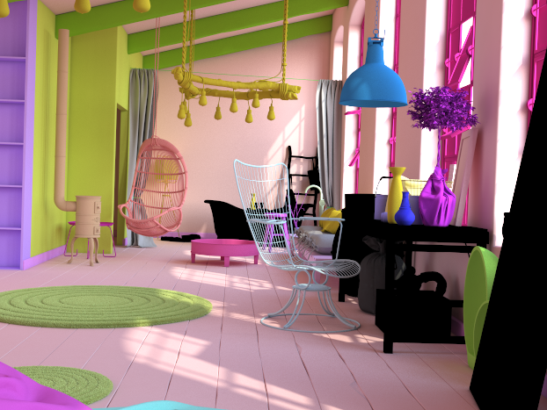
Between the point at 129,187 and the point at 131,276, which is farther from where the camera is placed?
the point at 129,187

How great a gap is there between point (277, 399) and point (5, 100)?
5951mm

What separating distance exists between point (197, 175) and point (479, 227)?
9.38 meters

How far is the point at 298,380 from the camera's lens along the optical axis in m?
4.21

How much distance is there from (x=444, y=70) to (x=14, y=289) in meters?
4.41

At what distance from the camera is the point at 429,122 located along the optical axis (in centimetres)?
515

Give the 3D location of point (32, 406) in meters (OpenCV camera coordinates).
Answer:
(-0.76, 0.64, 2.48)

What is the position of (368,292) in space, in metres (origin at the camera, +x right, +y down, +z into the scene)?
(0.78, 0.73, 6.46)

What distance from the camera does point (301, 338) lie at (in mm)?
5353

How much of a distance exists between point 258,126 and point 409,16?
21.9ft

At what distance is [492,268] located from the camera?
14.6ft

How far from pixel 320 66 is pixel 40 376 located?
1091cm

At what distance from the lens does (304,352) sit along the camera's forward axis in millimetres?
4913

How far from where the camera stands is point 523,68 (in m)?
5.01

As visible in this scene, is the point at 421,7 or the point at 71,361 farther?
the point at 421,7

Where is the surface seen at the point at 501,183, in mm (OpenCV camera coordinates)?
(1469, -136, 5026)

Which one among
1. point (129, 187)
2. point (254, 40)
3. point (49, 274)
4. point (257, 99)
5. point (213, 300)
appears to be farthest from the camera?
point (254, 40)

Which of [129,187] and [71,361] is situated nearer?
[71,361]

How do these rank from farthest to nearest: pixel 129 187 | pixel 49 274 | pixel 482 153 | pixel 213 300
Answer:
1. pixel 129 187
2. pixel 49 274
3. pixel 213 300
4. pixel 482 153

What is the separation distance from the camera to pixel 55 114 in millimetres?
9937

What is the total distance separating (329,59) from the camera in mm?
14156

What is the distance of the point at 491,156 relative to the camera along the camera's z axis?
510cm

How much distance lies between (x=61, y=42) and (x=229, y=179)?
5352 millimetres
